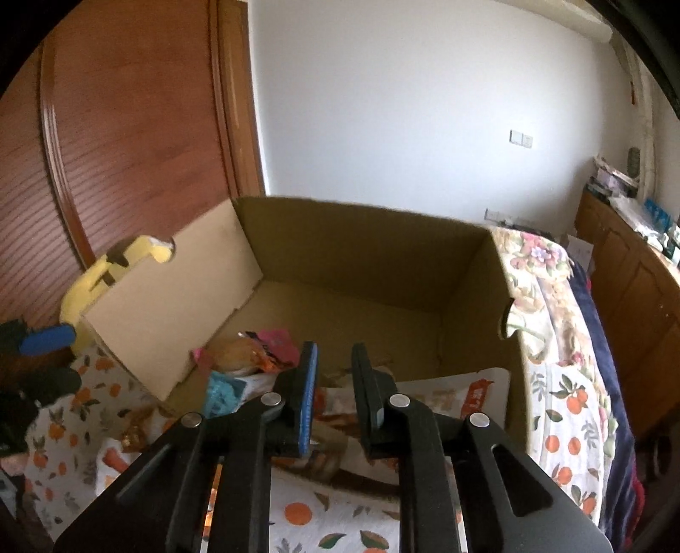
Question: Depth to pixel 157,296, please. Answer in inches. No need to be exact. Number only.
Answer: 8

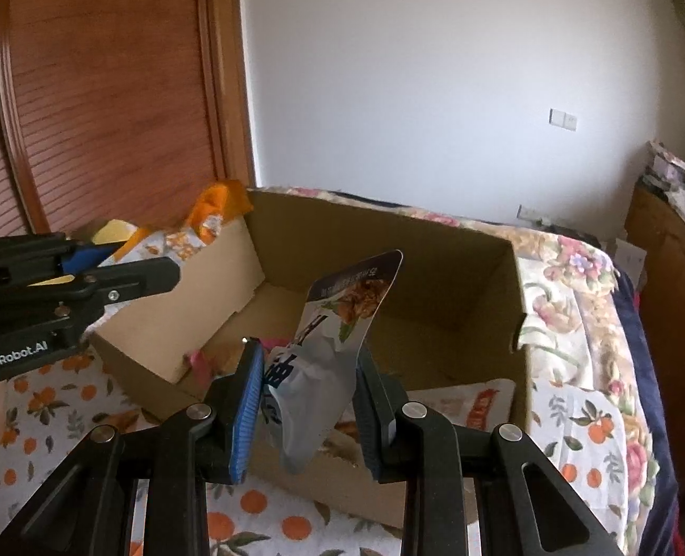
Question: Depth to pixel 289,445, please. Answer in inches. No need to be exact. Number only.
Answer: 4

